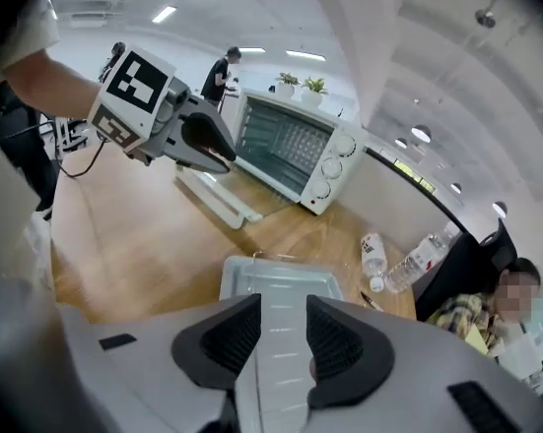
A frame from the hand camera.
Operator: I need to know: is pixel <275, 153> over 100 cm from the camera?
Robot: Nope
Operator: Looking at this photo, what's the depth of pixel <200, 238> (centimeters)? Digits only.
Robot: 25.4
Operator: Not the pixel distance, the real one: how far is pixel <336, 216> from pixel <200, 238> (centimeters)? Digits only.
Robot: 43.8
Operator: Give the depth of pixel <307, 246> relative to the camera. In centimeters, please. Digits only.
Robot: 33.2
